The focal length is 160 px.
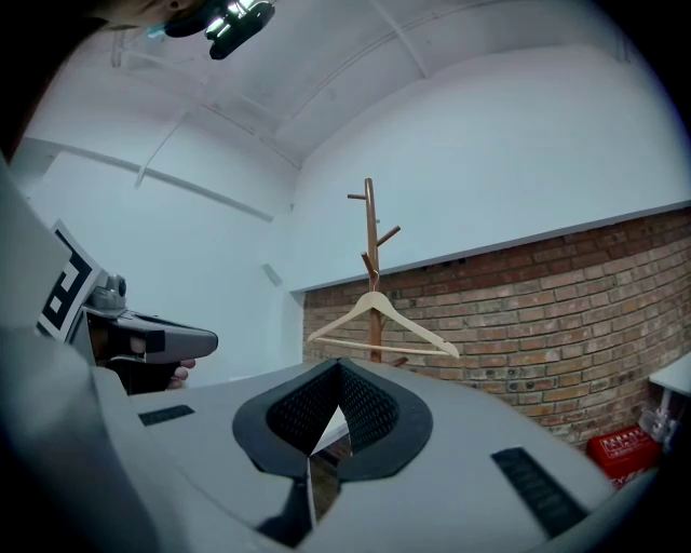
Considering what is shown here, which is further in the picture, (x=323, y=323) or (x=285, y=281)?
(x=285, y=281)

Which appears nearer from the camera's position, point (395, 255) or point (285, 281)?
point (395, 255)

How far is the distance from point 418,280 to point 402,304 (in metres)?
0.151

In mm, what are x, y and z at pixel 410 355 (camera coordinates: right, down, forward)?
(324, 399, 733)

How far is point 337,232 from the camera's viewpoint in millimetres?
1066

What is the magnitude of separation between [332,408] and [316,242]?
1.178 metres

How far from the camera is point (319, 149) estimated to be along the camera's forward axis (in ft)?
5.276

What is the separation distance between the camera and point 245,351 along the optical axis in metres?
1.011

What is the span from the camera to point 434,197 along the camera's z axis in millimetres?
668

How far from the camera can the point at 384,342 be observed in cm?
84.4

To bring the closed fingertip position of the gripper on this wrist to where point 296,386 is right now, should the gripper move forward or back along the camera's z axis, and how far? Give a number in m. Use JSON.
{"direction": "back", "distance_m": 0.035}

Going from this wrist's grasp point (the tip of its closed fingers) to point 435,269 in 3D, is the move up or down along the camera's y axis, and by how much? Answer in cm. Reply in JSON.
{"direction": "up", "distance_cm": 8.4}

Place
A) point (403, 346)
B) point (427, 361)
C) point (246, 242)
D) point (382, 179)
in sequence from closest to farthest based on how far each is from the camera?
point (427, 361)
point (403, 346)
point (382, 179)
point (246, 242)

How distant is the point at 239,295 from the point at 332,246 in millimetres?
775

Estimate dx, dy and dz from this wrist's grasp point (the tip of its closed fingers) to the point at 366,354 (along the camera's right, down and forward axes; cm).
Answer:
(13.1, 41.3, 79.5)

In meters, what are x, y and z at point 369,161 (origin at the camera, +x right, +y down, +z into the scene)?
(0.171, -0.806, 1.008)

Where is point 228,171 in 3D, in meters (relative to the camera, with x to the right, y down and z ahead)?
(-1.017, -0.909, 1.094)

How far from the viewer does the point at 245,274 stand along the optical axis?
114.7 cm

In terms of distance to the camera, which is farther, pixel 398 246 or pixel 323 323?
pixel 323 323

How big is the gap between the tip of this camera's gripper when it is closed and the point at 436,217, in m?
0.750

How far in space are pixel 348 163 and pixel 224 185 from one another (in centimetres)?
104.0

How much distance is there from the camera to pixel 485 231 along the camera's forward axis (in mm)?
507

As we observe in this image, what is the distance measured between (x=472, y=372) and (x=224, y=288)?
4.990 ft

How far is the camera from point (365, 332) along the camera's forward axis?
37.21 inches

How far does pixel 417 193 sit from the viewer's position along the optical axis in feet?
2.401

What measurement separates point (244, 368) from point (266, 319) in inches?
15.93

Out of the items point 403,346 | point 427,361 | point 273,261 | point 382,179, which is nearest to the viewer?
point 427,361
